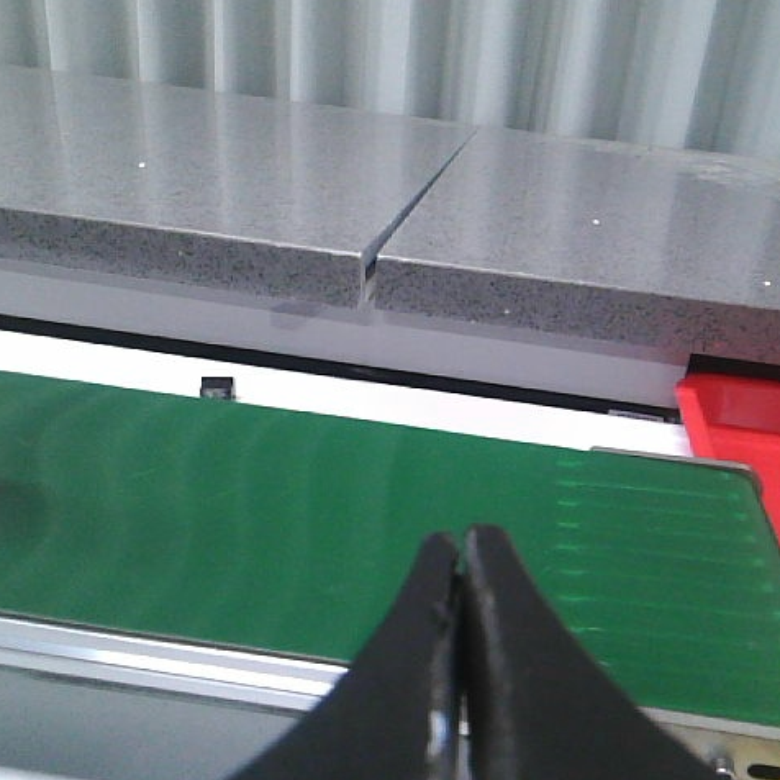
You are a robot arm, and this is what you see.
(1) Along the approach direction, how far is the green conveyor belt past the fingertips, in meters? Digits only.
Solution: 0.168
(2) The green conveyor belt right of the gripper?
Solution: nope
